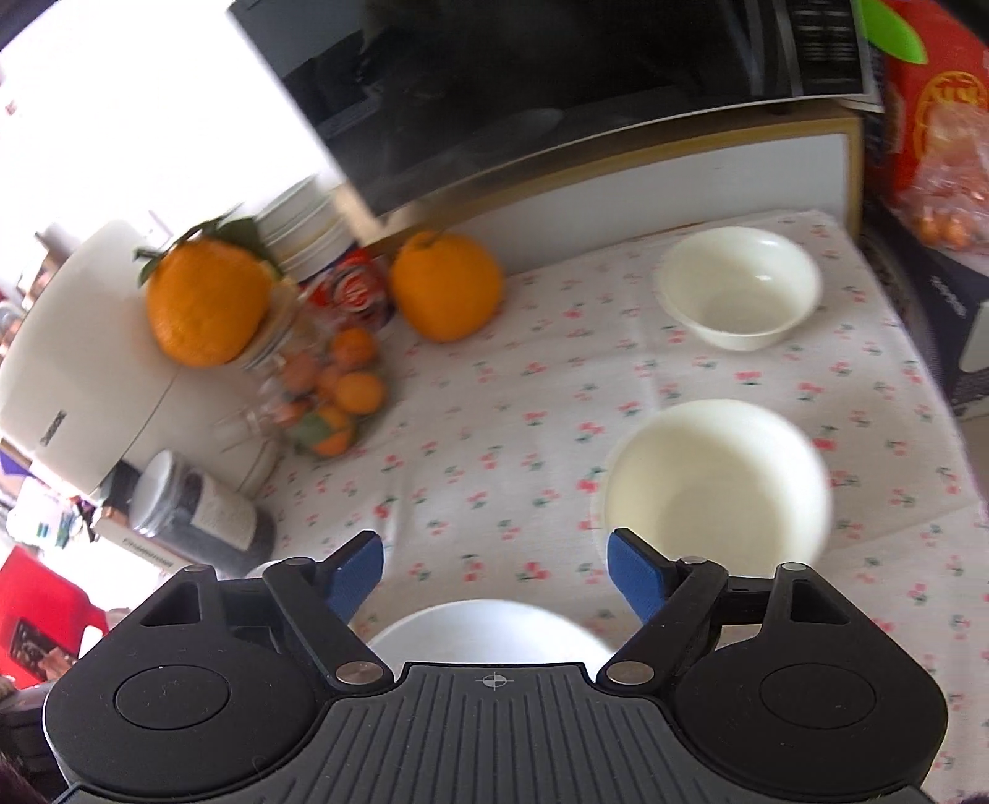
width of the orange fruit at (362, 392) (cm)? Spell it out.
Four centimetres
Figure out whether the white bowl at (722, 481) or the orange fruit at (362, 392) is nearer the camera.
The white bowl
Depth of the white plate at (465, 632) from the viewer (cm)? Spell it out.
Twenty-two centimetres
